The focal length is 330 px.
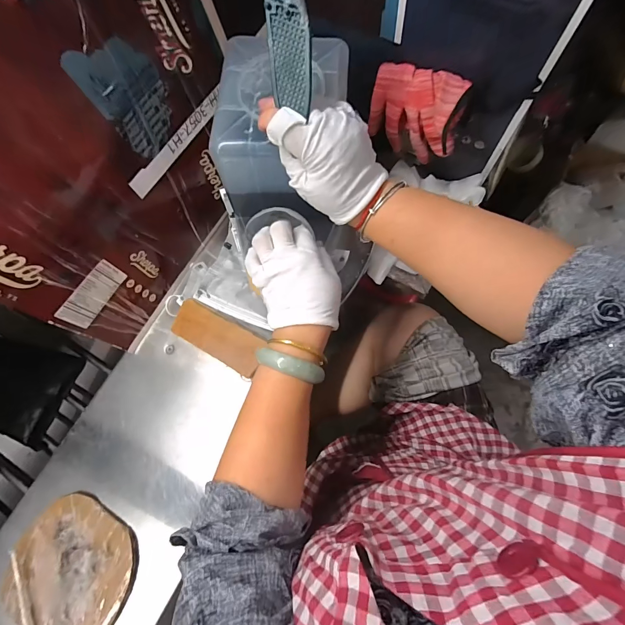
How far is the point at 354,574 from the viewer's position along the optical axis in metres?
0.209

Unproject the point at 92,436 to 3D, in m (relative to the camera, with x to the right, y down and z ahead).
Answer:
(-0.301, 0.170, 0.458)

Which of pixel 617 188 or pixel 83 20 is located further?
pixel 617 188

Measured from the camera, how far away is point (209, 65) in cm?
38.2

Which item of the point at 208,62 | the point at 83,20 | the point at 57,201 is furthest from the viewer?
the point at 208,62

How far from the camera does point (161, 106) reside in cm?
35.5

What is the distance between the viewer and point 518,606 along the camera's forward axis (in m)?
0.173

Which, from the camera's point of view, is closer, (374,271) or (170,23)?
(170,23)

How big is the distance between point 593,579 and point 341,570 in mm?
137

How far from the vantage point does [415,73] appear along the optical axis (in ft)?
1.161

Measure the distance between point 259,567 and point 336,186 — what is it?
310 mm

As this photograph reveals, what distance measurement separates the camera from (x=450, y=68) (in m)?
0.345

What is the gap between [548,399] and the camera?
0.224m

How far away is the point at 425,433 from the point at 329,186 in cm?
37.2

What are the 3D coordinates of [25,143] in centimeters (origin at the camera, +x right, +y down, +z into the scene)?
(-24.0, -14.2, 28.0)

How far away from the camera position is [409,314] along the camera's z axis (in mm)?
537

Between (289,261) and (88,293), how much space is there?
0.245 meters

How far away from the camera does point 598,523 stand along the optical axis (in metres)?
0.176

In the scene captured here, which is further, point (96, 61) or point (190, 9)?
point (190, 9)

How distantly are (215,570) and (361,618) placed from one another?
0.114 meters

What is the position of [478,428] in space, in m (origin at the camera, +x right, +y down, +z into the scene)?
(0.232, 0.161, 0.466)

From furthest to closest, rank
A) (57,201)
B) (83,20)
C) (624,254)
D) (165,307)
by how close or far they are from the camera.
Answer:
(165,307) → (57,201) → (83,20) → (624,254)

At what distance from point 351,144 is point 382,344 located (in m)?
0.346
